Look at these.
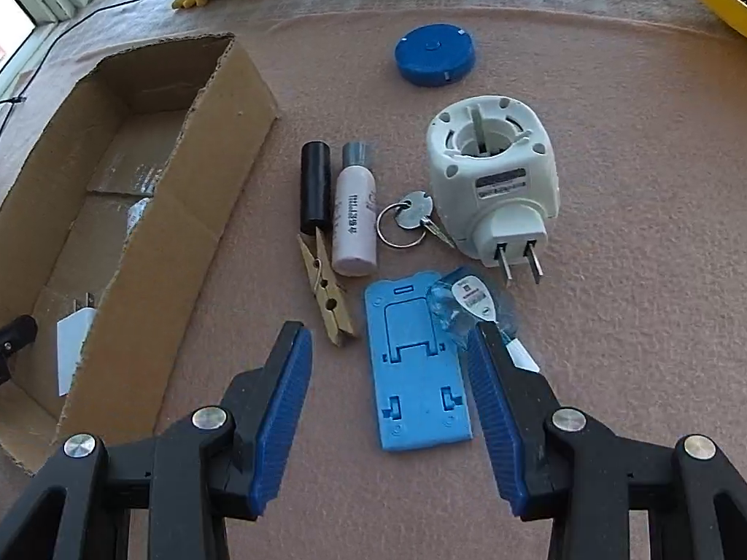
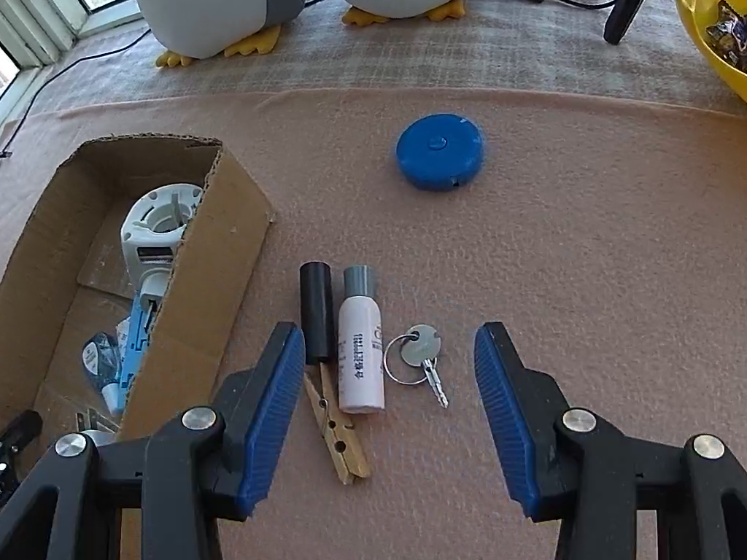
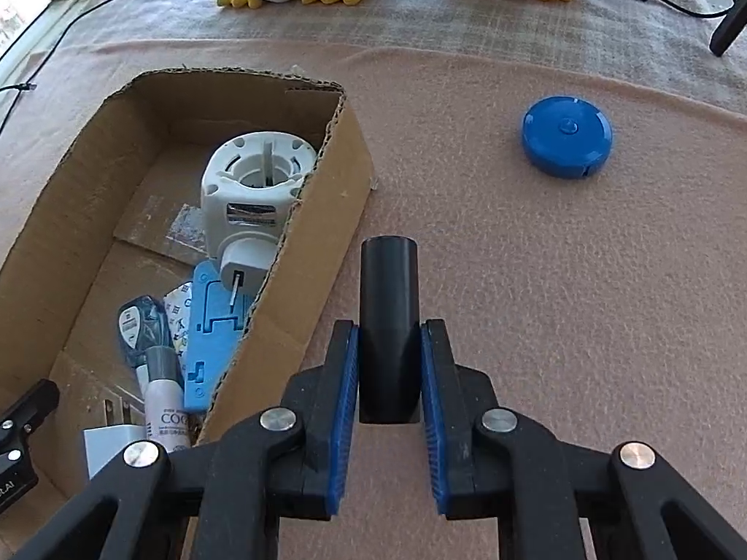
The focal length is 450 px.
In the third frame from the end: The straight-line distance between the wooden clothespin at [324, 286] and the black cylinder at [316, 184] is 5.4 centimeters.
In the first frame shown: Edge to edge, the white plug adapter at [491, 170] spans 5.1 centimeters.
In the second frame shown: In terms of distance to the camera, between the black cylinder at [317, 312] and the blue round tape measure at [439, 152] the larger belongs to the blue round tape measure.
